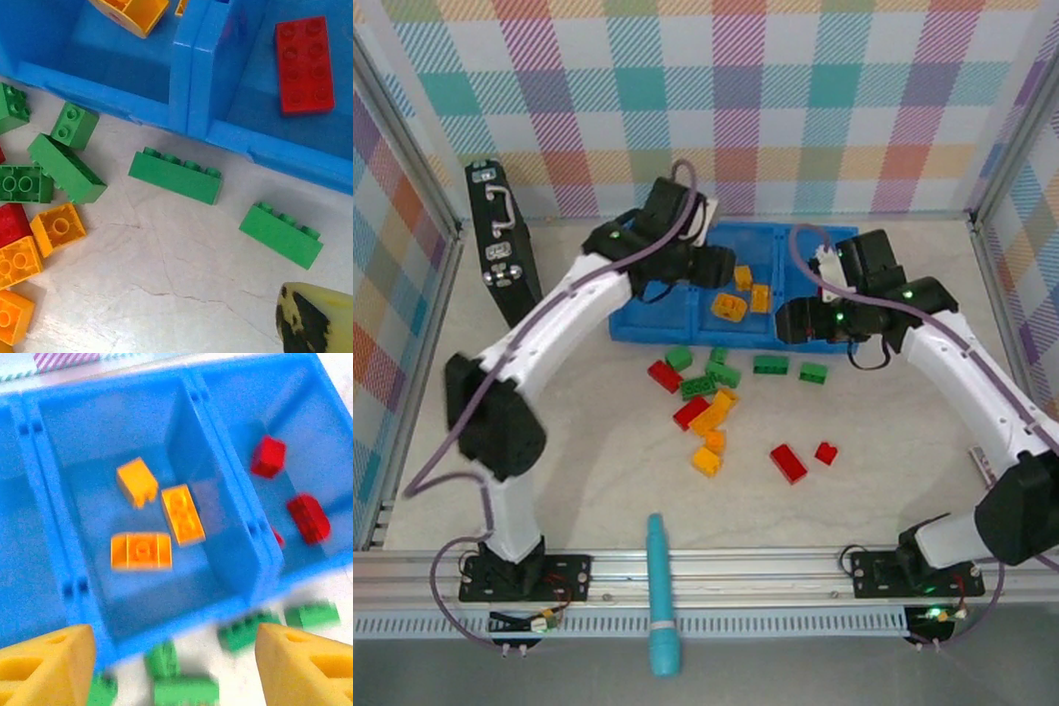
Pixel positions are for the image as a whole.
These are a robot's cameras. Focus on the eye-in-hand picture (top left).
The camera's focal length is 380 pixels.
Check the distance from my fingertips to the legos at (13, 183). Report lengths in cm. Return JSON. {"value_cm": 25}
